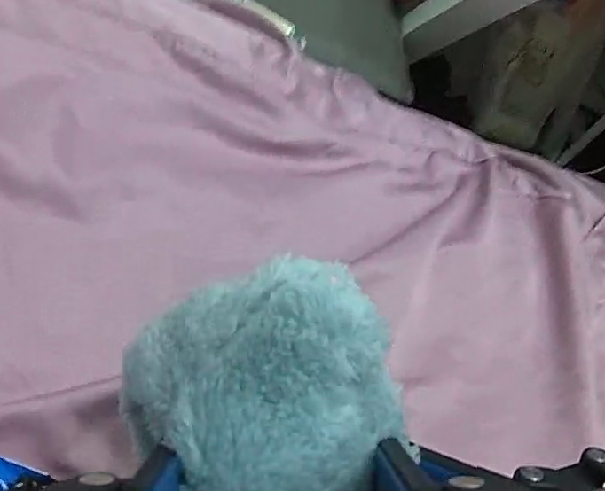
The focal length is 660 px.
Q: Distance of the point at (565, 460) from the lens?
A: 359mm
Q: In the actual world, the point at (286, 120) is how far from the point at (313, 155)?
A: 28mm
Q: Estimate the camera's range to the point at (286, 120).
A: 418mm
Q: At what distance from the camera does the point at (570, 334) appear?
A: 419mm
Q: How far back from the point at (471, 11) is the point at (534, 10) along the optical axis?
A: 185mm
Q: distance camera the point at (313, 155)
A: 418mm
